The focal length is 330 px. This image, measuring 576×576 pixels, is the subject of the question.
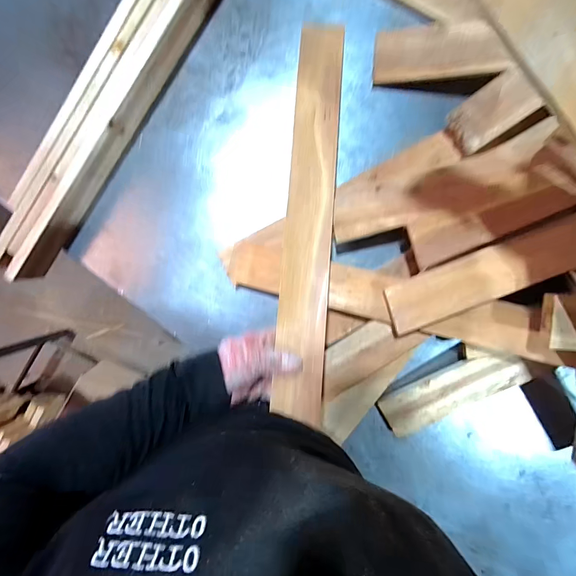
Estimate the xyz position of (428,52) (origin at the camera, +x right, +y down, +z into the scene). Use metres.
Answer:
(0.182, -0.305, 0.430)

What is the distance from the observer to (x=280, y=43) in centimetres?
46.7

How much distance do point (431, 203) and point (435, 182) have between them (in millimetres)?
30

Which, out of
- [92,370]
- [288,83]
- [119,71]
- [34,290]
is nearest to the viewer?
[119,71]

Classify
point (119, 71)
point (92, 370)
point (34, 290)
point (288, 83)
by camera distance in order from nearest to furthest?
point (119, 71) → point (288, 83) → point (92, 370) → point (34, 290)

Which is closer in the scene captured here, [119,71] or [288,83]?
[119,71]

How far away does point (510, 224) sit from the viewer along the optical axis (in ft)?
1.266

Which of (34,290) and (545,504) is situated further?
(34,290)

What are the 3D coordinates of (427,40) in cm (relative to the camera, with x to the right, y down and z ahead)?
(17.8, -31.4, 42.1)

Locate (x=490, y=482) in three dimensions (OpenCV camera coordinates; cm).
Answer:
(30.6, 29.5, 50.2)

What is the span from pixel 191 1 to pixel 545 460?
2.665ft

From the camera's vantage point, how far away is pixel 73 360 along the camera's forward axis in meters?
1.299

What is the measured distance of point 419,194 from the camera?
0.427 metres

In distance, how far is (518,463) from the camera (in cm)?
50.0

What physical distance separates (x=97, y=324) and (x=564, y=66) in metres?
1.419

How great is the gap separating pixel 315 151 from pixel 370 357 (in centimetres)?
28.5

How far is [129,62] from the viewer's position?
424 mm

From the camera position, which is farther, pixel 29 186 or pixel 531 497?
pixel 531 497

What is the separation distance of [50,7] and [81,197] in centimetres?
29.1

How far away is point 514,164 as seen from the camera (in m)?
0.399

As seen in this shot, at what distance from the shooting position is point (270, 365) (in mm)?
375

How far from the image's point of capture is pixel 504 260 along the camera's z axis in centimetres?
39.2

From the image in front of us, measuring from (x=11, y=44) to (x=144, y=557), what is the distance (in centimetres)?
68.8
